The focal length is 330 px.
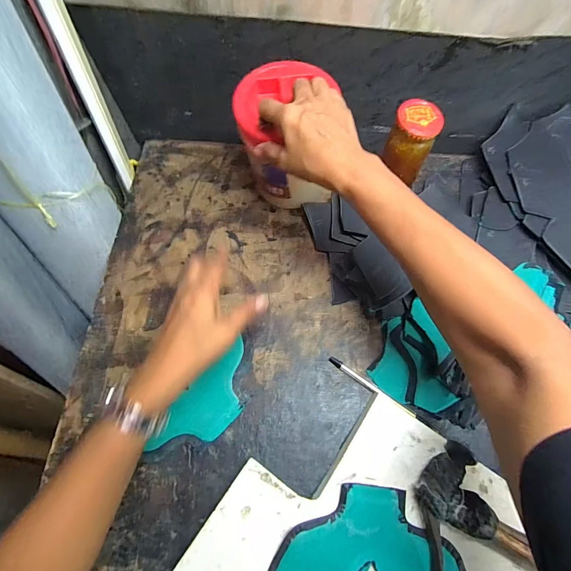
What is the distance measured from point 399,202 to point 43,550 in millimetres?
363

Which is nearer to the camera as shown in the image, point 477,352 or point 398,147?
point 477,352

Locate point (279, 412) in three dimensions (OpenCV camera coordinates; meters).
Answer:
(-0.006, 0.149, 0.376)

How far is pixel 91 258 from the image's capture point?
464 millimetres

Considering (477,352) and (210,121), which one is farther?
(210,121)

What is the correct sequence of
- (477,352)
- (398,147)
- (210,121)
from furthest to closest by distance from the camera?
(210,121) > (398,147) > (477,352)

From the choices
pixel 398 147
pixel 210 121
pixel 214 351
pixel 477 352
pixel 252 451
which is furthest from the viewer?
pixel 210 121

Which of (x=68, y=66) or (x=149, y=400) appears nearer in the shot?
(x=149, y=400)

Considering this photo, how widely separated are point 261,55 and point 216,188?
0.638ft

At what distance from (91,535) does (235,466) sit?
0.139 m

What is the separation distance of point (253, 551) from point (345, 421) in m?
0.152

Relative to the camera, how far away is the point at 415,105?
421 mm

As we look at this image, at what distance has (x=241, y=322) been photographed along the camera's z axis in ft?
1.042

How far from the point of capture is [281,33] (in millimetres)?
452

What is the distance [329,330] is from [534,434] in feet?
0.811

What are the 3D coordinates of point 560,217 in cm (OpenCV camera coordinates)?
(36.4, -8.9, 41.3)

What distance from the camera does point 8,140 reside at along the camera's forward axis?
0.340m

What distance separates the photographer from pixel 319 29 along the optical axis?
1.458 feet

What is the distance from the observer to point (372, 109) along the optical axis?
1.737 feet

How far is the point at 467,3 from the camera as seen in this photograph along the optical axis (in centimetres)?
39.9

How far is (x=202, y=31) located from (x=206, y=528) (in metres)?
0.599

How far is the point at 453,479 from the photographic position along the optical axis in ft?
0.962

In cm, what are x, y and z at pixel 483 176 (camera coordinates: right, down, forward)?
(31.1, -17.0, 49.9)
